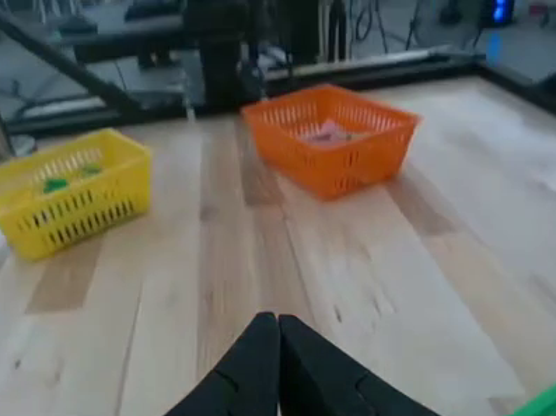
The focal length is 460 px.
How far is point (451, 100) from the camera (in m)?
0.588
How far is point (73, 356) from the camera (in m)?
0.299
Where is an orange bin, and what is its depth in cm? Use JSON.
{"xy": [338, 167], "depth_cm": 39.9}
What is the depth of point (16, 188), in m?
0.454
